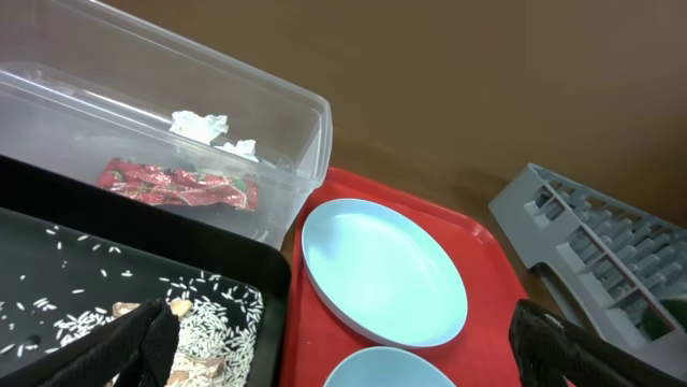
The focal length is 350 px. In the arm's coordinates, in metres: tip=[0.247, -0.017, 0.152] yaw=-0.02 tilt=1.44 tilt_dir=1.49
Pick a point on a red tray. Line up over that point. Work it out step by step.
Red tray: at (473, 359)
Spot straight below the gripper: below the image
Error right in the image ≈ 0.209 m
Error up in the image ≈ 0.122 m
Image right, in the arm's axes = (cos(yaw), sin(yaw)) = (cos(-0.02), sin(-0.02)) = (1.000, -0.020)
Image up, in the arm's axes = (-sin(yaw), cos(yaw)) = (0.020, 1.000)
Move = error right × image right + error up × image up = 0.209 × (1.000, -0.020) + 0.122 × (0.020, 1.000) = (0.211, 0.118) m
New position = tip + move = (0.247, -0.017) + (0.211, 0.118) = (0.458, 0.101) m
Distance to move = √(0.211² + 0.118²) = 0.242 m
Lined up before moving (within 0.02 m)? 0.242 ≥ 0.02, so no
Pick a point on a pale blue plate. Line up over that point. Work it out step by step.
Pale blue plate: at (384, 277)
Spot straight below the gripper: below the image
Error right in the image ≈ 0.120 m
Error up in the image ≈ 0.189 m
Image right, in the arm's axes = (cos(yaw), sin(yaw)) = (cos(-0.02), sin(-0.02)) = (1.000, -0.020)
Image up, in the arm's axes = (-sin(yaw), cos(yaw)) = (0.020, 1.000)
Move = error right × image right + error up × image up = 0.120 × (1.000, -0.020) + 0.189 × (0.020, 1.000) = (0.124, 0.187) m
New position = tip + move = (0.247, -0.017) + (0.124, 0.187) = (0.371, 0.170) m
Distance to move = √(0.124² + 0.187²) = 0.224 m
Lined up before moving (within 0.02 m)? 0.224 ≥ 0.02, so no
